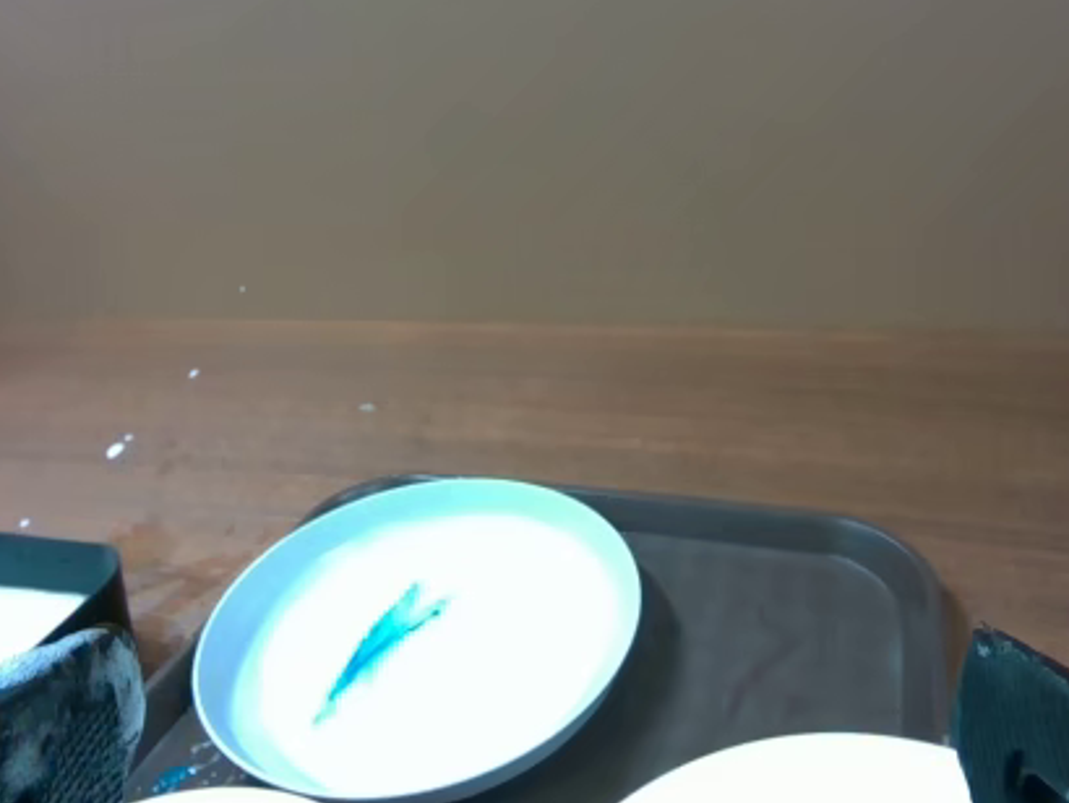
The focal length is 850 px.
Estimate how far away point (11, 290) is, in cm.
85.2
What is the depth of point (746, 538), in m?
0.399
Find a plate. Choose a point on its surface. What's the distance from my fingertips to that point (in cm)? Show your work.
Where the fingertips would meet: pixel (545, 667), depth ≈ 9.5 cm
Plate: pixel (418, 634), depth ≈ 36.3 cm
Ahead = object depth - fingertip depth = 36.3 - 9.5 = 26.8 cm
Right of the fingertips ≈ -5.5 cm
Down from the fingertips ≈ 8.5 cm
Straight-line distance = √(ahead² + right² + down²) = √(26.8² + (-5.5)² + 8.5²) = 28.6 cm
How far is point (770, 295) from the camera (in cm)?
60.4
